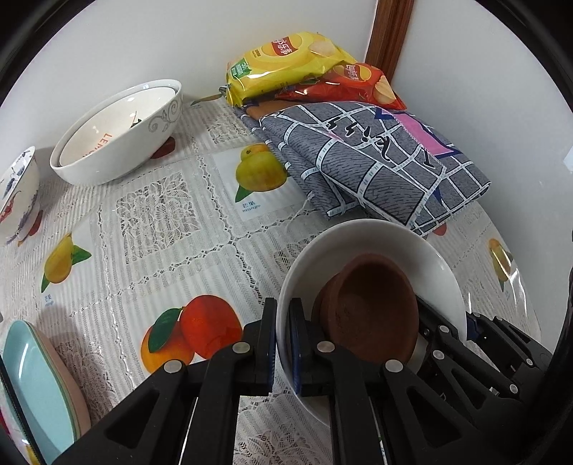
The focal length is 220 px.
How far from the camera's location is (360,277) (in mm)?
120

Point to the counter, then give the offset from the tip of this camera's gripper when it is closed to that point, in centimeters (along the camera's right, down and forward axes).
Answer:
(171, 229), offset (-9.9, -5.2, 4.6)

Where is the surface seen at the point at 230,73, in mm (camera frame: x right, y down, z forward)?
(-74, -245, 230)

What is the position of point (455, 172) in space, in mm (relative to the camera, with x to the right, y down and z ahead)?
(226, -99, 209)

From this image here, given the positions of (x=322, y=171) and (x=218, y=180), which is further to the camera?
(x=218, y=180)

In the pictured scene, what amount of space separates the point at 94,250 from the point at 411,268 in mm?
277

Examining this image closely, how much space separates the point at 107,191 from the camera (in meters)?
0.192

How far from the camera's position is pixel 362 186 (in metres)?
0.145

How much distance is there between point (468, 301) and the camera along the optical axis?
6.47 inches

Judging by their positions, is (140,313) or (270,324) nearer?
(270,324)

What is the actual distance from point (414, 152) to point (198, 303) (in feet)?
0.923

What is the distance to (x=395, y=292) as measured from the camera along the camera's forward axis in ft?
0.400

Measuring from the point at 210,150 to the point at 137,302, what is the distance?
0.600ft

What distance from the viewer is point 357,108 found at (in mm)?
216

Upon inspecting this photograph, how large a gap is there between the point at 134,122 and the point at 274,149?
0.767ft

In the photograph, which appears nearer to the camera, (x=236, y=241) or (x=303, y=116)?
(x=236, y=241)

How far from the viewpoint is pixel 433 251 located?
0.398 feet

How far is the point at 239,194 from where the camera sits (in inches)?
7.87
